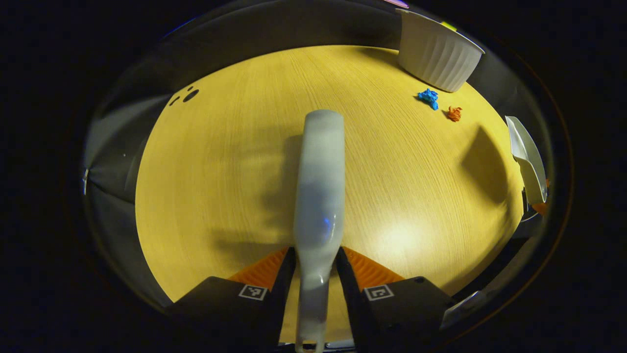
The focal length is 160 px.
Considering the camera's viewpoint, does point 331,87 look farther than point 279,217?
Yes

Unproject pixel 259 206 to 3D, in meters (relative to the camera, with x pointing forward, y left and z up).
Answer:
(0.159, 0.056, -0.033)

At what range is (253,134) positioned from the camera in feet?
0.616

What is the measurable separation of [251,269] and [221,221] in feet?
0.306

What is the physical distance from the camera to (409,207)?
0.152 metres

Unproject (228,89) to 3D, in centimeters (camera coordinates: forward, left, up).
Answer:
(22.6, 16.5, 20.0)

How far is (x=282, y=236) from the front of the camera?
5.86 inches

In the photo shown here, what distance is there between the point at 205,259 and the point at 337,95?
0.322 m

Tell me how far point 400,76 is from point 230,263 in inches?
18.07

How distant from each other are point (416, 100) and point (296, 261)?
12.94 inches

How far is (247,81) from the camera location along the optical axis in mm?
230

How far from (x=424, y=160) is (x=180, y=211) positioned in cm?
34.6

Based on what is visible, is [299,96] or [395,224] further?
[299,96]

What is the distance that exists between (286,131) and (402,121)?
0.169 meters

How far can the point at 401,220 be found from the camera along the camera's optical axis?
14.9 cm

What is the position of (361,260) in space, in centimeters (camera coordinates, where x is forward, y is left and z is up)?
(10.4, -3.9, -7.2)

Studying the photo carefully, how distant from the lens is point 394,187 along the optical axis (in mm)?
161

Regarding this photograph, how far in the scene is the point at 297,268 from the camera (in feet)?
0.427

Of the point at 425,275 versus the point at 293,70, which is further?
the point at 293,70

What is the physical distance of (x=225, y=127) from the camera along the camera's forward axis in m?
0.195

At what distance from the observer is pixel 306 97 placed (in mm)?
209
